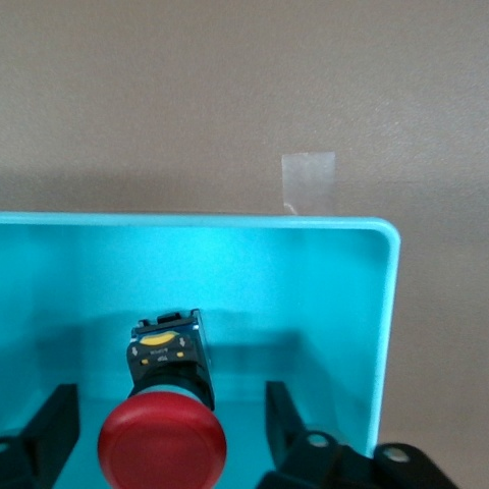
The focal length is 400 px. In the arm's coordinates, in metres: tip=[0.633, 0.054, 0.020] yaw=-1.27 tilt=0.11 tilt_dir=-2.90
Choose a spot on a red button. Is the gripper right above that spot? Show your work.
Red button: pixel (161, 438)
Going straight down, the gripper lands at: (177, 363)
Offset right in the image ≈ 0.001 m
Offset up in the image ≈ 0.017 m, after correcting for the viewing angle (in raw pixels, the point is below the landing spot)
Image right, in the arm's axes = (cos(yaw), sin(yaw)) = (cos(-1.27), sin(-1.27)) = (0.296, -0.955)
Image up, in the arm's axes = (-sin(yaw), cos(yaw)) = (0.955, 0.296)
Move = offset right × image right + offset up × image up = 0.001 × (0.296, -0.955) + 0.017 × (0.955, 0.296) = (0.017, 0.004) m
Target = tip + move = (0.633, 0.054) + (0.017, 0.004) = (0.650, 0.058) m
Distance to move = √(0.017² + 0.004²) = 0.017 m
Lined up (within 0.02 m)? 0.017 < 0.02, so yes
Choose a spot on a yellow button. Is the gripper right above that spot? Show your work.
Yellow button: pixel (152, 340)
Going straight down, the gripper lands at: (177, 363)
Offset right in the image ≈ -0.006 m
Offset up in the image ≈ 0.027 m
Image right, in the arm's axes = (cos(yaw), sin(yaw)) = (cos(-1.27), sin(-1.27)) = (0.296, -0.955)
Image up, in the arm's axes = (-sin(yaw), cos(yaw)) = (0.955, 0.296)
Move = offset right × image right + offset up × image up = -0.006 × (0.296, -0.955) + 0.027 × (0.955, 0.296) = (0.024, 0.014) m
Target = tip + move = (0.633, 0.054) + (0.024, 0.014) = (0.657, 0.068) m
Distance to move = √(0.024² + 0.014²) = 0.028 m
Lined up (within 0.02 m)? 0.028 ≥ 0.02, so no
